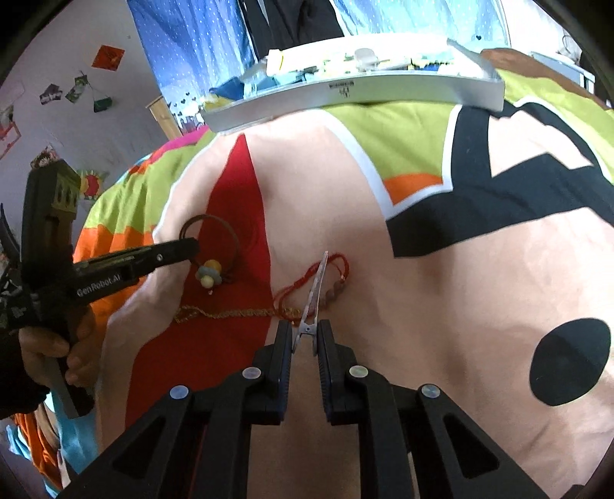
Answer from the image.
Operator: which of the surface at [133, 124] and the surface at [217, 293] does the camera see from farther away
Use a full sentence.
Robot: In this photo, of the surface at [133, 124] and the surface at [217, 293], the more distant one is the surface at [133, 124].
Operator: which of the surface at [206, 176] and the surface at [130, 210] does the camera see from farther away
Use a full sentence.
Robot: In this photo, of the surface at [206, 176] and the surface at [130, 210], the more distant one is the surface at [130, 210].
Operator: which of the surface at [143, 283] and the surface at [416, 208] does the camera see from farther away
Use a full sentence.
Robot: In this photo, of the surface at [143, 283] and the surface at [416, 208], the more distant one is the surface at [143, 283].
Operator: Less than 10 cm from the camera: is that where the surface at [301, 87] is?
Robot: Nope
